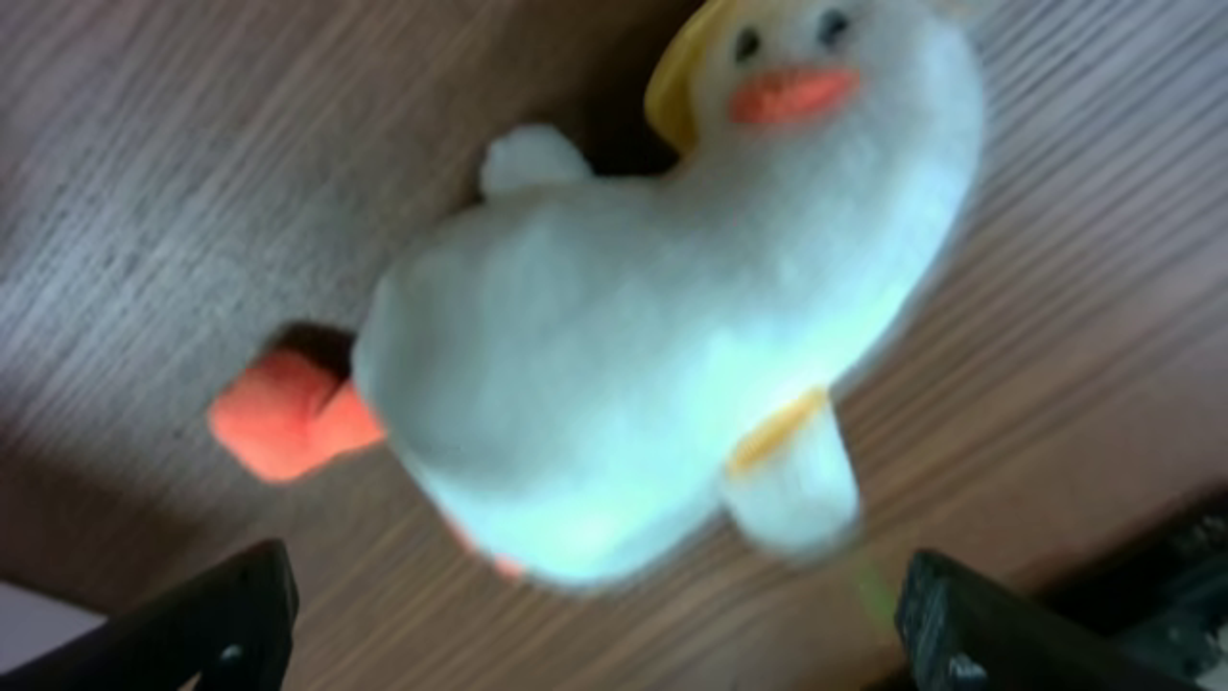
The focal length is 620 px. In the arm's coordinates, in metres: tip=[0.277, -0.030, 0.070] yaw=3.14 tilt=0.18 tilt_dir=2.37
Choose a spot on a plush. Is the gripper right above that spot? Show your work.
Plush: pixel (616, 334)
Going straight down, the gripper lands at: (600, 529)
Offset right in the image ≈ 0.004 m
Offset up in the image ≈ 0.032 m
Image right, in the arm's axes = (cos(yaw), sin(yaw)) = (cos(3.14), sin(3.14)) = (-1.000, 0.002)
Image up, in the arm's axes = (-sin(yaw), cos(yaw)) = (-0.002, -1.000)
Move = offset right × image right + offset up × image up = 0.004 × (-1.000, 0.002) + 0.032 × (-0.002, -1.000) = (-0.004, -0.032) m
Goal = tip + move = (0.277, -0.030) + (-0.004, -0.032) = (0.273, -0.062) m
Length of the move = √((-0.004)² + (-0.032)²) = 0.032 m
Lined up (within 0.02 m)? 0.032 ≥ 0.02, so no
